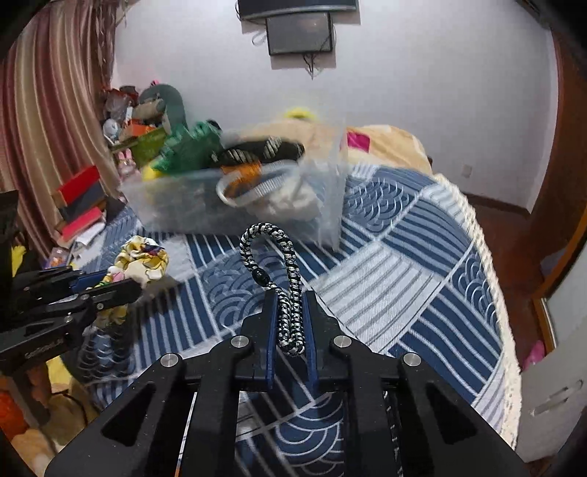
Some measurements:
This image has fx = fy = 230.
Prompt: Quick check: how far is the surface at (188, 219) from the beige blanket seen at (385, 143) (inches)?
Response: 26.0 in

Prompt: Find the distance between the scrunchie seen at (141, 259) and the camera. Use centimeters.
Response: 15.2 cm

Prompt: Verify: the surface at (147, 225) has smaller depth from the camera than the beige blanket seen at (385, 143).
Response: Yes

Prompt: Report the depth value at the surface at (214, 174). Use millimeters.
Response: 167 mm

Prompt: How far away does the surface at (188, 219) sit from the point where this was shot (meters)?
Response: 0.221 m

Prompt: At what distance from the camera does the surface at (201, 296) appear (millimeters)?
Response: 173 mm

